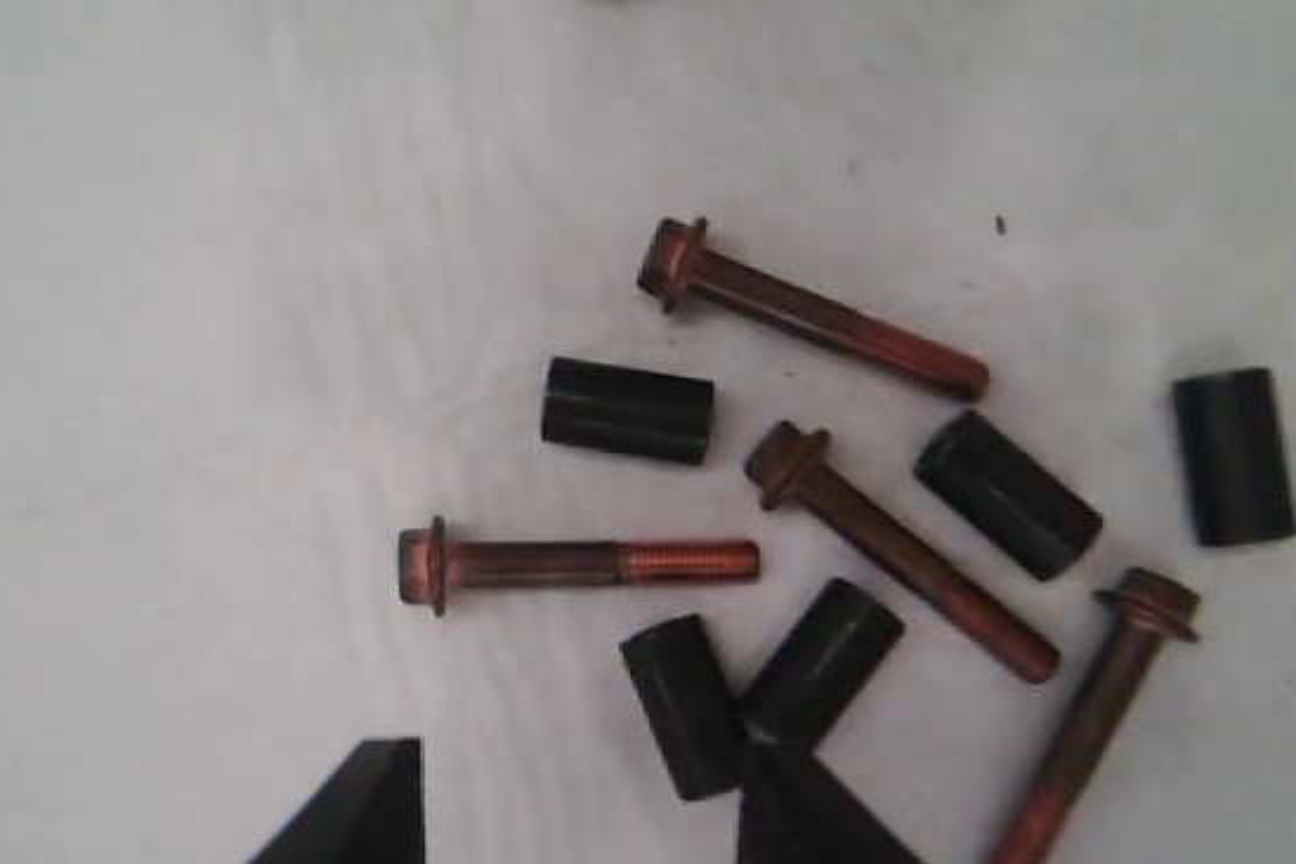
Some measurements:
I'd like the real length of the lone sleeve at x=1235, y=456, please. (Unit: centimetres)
3.6
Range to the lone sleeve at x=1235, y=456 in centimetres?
24.0
